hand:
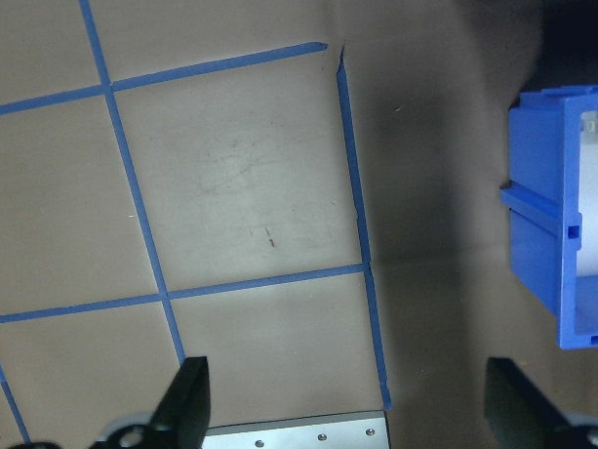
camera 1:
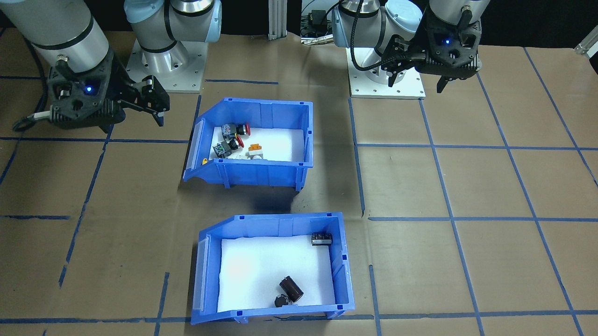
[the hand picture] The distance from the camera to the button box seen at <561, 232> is 34.6 centimeters.
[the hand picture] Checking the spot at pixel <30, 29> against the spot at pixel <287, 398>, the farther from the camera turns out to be the spot at pixel <287, 398>.
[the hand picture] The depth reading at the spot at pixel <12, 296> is 55.0 centimeters.
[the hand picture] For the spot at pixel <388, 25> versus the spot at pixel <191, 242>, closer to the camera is the spot at pixel <388, 25>.
